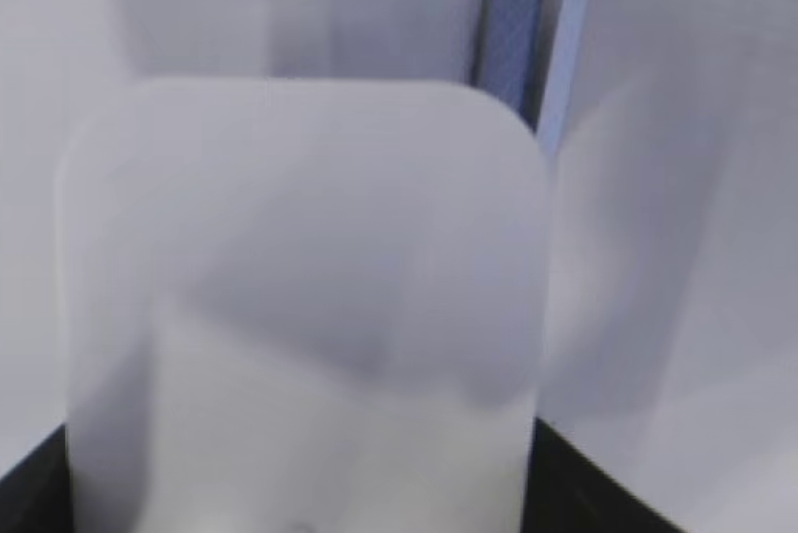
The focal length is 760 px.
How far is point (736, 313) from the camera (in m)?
0.19
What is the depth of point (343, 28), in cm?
15.0
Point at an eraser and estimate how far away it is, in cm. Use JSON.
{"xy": [301, 393], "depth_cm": 9.8}
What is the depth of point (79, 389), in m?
0.10
